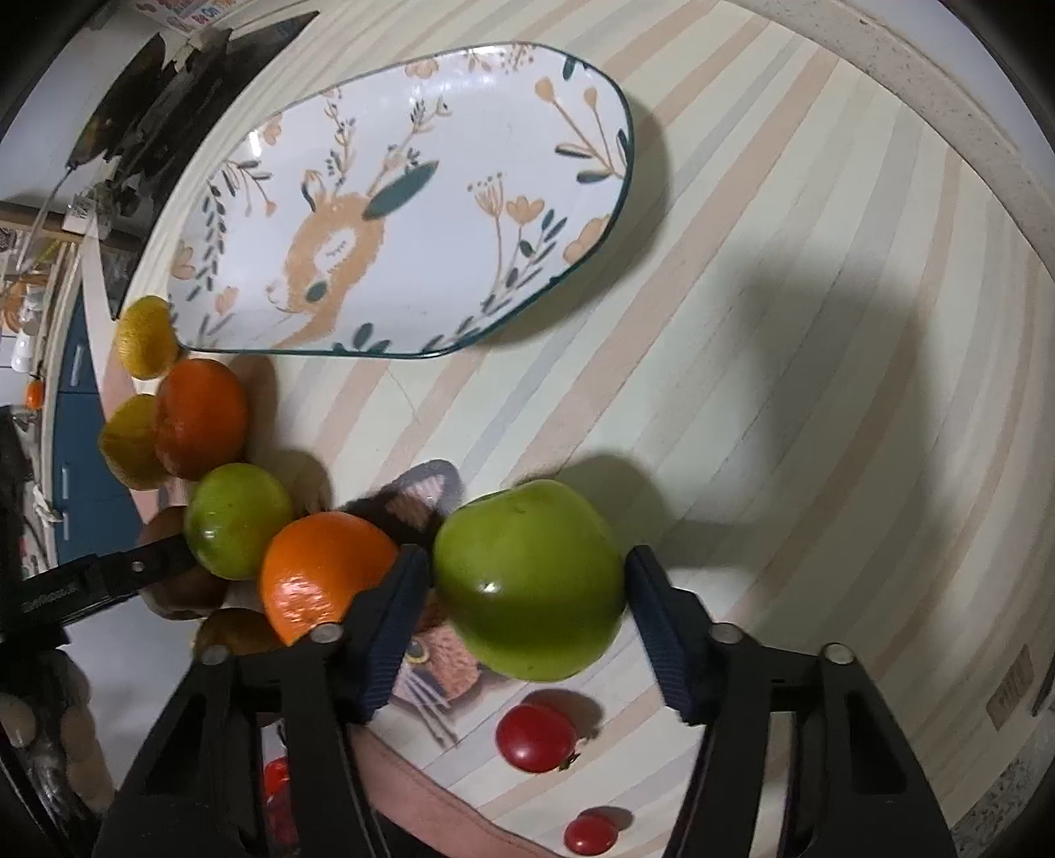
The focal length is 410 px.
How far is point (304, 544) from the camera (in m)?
0.125
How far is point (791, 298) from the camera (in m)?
0.120
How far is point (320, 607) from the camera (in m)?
0.117
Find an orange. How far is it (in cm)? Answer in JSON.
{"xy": [317, 574], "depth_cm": 11.9}
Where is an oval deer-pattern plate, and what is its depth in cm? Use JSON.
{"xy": [409, 197], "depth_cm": 14.9}
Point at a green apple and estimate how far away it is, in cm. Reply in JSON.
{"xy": [531, 578], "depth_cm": 9.4}
